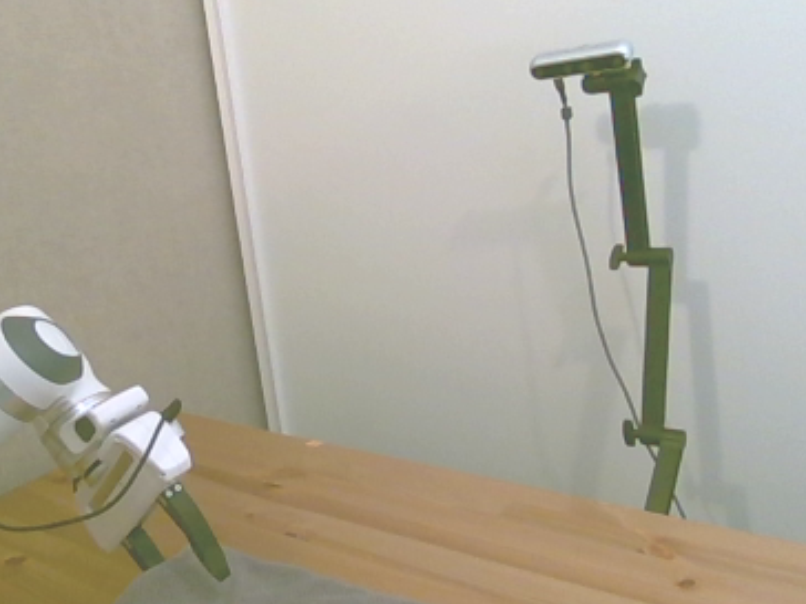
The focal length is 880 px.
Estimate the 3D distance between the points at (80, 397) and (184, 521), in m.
0.16
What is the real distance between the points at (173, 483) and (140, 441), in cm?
5.9
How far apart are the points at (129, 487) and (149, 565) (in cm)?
9.9
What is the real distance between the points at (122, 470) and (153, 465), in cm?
6.3
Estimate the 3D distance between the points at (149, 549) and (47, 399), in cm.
20.3
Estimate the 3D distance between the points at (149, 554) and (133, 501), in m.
0.08
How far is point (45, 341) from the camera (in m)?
0.81
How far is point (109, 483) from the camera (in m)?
0.89
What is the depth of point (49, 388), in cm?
81.1
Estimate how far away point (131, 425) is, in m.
0.83
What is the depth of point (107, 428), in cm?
83.3
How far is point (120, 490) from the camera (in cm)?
87.4
